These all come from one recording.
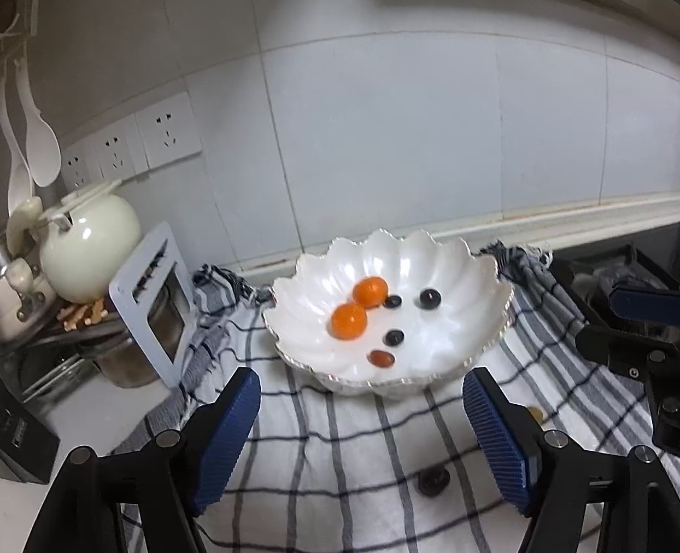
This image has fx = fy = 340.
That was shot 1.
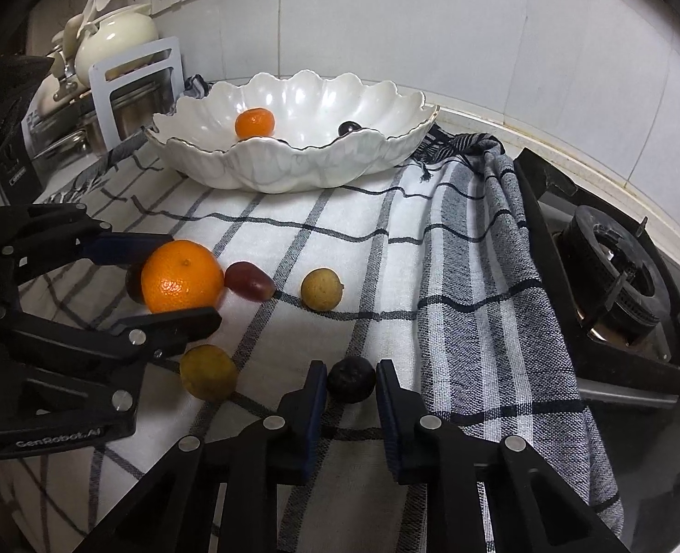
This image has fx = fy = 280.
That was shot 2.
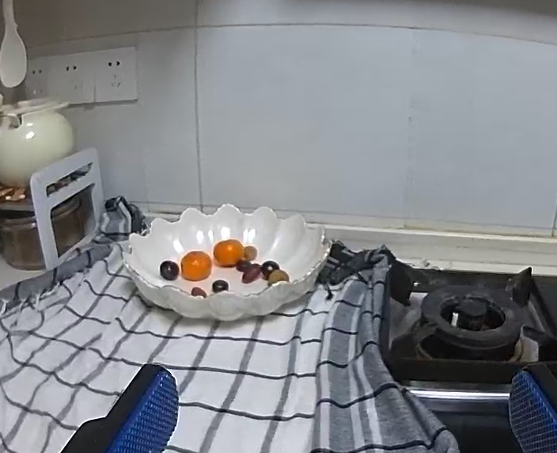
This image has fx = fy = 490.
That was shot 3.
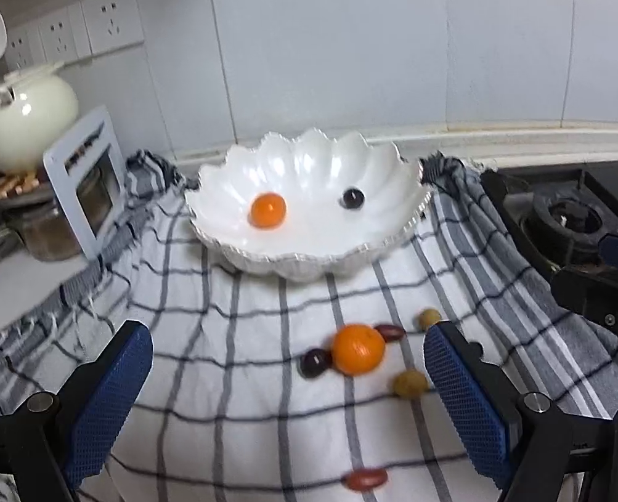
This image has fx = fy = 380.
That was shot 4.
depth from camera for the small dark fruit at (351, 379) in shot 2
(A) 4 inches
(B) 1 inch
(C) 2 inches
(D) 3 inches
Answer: A
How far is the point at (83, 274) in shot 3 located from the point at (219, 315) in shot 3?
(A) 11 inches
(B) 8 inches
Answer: A
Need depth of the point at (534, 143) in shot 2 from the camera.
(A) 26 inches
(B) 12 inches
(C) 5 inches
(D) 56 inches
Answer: B
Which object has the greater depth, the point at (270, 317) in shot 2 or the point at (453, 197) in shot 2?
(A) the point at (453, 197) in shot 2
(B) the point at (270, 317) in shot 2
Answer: A
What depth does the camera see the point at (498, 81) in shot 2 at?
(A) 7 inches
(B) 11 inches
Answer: B
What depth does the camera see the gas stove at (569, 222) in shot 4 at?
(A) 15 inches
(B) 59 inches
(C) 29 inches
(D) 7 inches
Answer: A
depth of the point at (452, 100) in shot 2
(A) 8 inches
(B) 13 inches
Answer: B
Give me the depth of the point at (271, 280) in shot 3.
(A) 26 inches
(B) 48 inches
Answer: A
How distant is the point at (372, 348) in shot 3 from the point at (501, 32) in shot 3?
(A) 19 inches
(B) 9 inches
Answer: A
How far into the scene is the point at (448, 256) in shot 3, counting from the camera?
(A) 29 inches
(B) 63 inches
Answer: A
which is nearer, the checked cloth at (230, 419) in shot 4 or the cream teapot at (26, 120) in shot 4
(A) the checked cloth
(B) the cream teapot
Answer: A
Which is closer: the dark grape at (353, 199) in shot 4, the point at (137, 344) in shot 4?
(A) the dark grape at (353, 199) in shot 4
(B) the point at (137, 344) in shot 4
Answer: B
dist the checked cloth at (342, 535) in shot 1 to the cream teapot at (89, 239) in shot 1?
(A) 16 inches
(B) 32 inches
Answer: A
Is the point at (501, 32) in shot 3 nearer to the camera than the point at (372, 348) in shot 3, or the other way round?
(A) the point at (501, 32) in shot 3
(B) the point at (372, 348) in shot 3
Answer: B
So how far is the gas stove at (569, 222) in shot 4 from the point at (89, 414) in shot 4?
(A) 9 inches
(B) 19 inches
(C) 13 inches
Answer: B
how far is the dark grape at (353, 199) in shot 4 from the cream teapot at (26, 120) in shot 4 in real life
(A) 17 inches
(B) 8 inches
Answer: A
